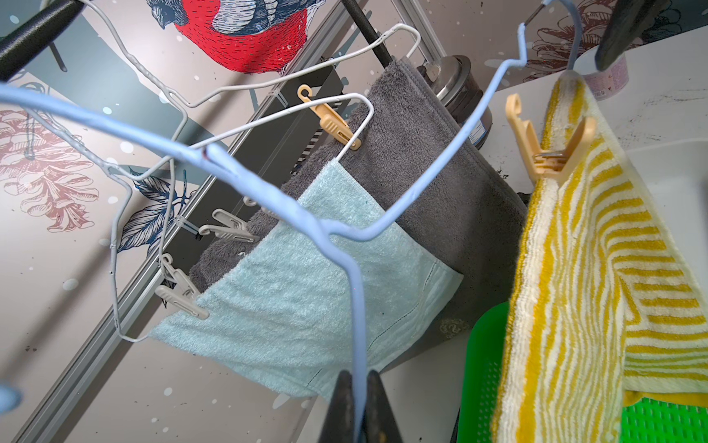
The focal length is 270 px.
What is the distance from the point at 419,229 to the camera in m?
0.347

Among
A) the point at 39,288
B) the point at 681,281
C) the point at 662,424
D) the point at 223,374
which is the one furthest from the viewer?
the point at 223,374

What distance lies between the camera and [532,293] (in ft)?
0.459

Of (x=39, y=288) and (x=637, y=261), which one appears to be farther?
(x=39, y=288)

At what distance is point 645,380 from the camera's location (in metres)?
0.283

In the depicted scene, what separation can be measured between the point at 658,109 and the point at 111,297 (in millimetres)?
943

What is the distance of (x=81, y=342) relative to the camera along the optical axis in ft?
1.401

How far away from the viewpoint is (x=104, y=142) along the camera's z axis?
439 millimetres

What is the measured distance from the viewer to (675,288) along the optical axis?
0.763ft

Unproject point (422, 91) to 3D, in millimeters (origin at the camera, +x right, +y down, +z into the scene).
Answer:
(66, -116, 264)

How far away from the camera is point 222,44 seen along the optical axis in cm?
52.9

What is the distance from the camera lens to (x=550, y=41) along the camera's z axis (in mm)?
656

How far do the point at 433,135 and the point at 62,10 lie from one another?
0.318 metres

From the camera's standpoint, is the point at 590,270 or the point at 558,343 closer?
the point at 558,343

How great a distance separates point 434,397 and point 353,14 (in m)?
0.561

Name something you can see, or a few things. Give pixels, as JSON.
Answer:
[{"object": "blue hanger", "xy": [264, 191]}]

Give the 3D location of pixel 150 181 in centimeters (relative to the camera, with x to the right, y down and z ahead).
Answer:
(-34.6, -6.3, 47.5)

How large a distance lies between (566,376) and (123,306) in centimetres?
53.5
